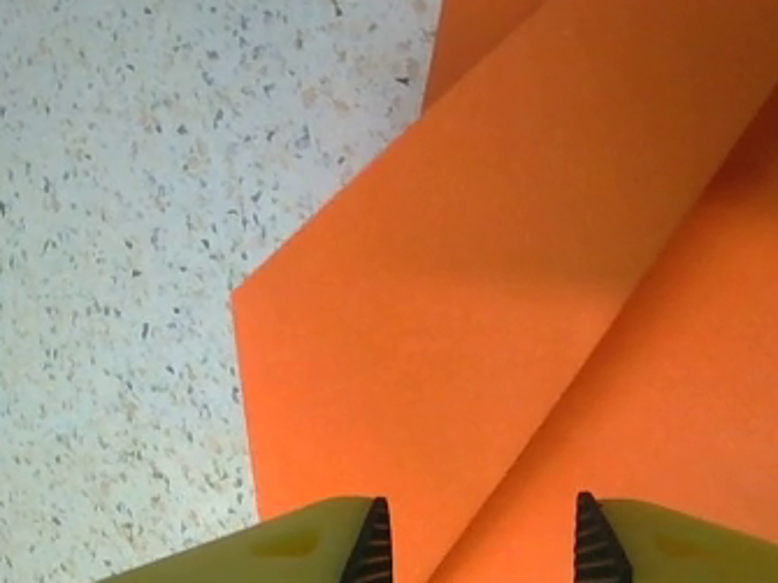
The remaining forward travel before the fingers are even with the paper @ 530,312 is 3.9 cm.
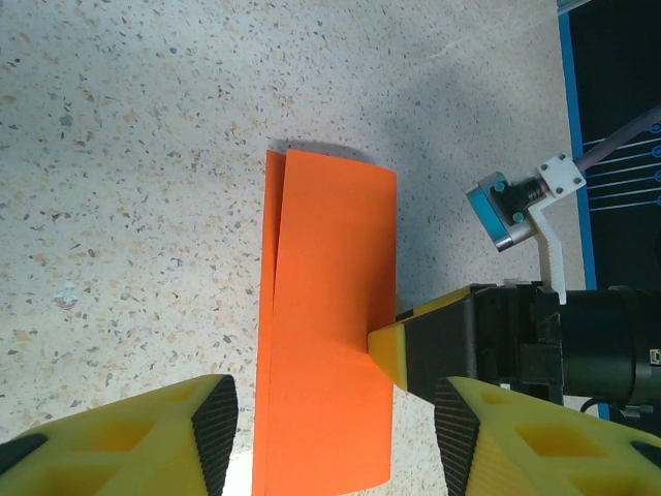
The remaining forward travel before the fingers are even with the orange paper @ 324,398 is 9.8 cm.
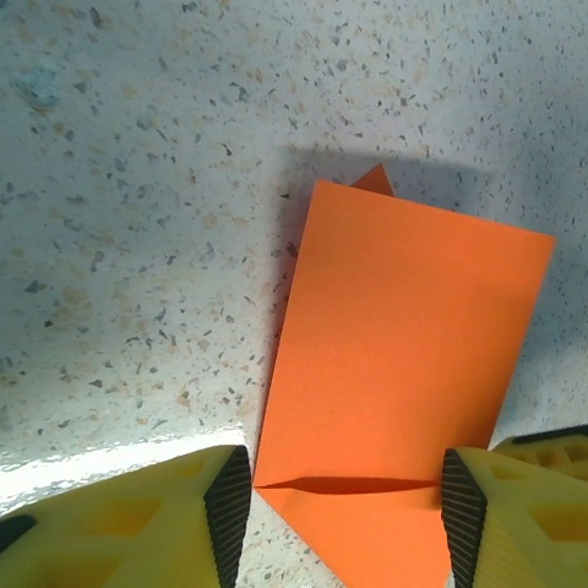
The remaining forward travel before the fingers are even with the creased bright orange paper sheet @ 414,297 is 6.0 cm.
